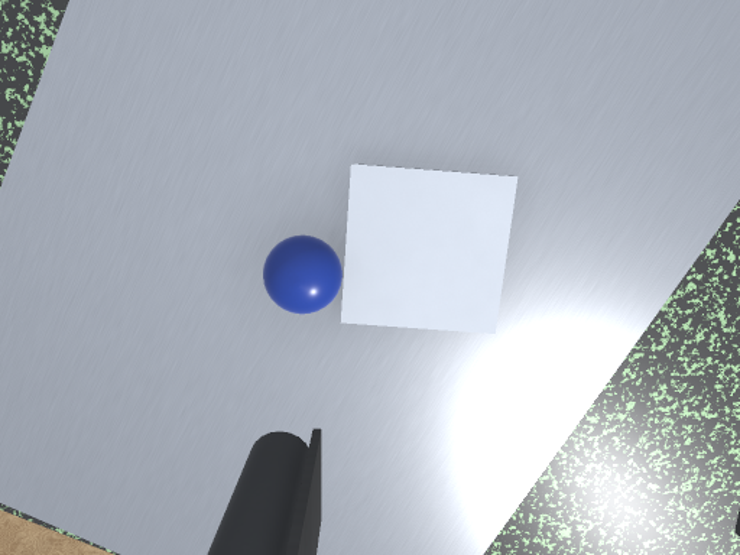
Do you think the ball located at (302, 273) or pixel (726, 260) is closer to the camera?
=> ball located at (302, 273)
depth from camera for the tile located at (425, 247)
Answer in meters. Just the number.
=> 0.268
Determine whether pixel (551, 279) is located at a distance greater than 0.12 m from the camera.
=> Yes.
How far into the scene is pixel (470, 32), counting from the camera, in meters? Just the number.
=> 0.249
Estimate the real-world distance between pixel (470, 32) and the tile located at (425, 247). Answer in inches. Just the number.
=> 4.2
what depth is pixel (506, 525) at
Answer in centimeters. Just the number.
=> 31.9
